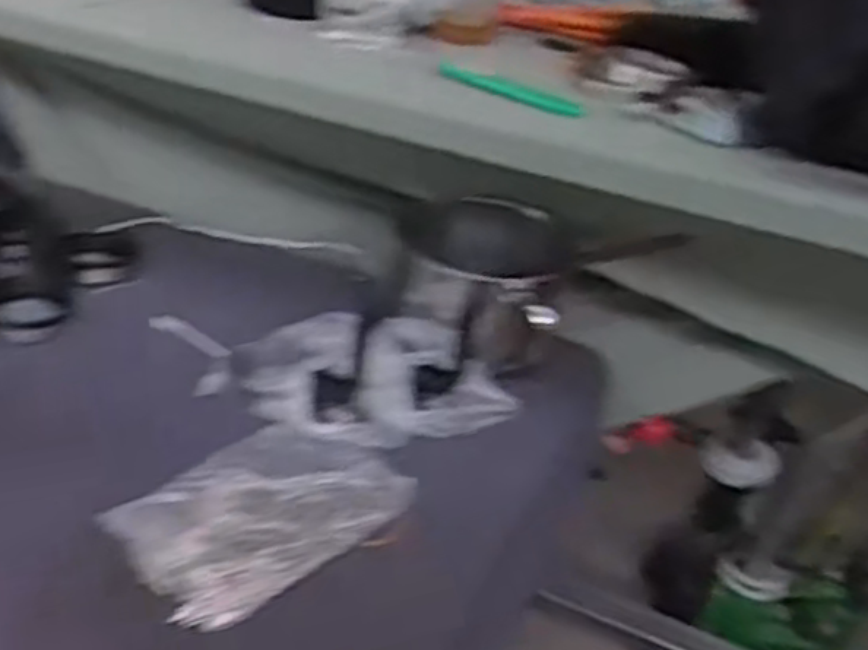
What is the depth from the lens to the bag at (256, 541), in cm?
62.3
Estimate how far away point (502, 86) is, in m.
0.73
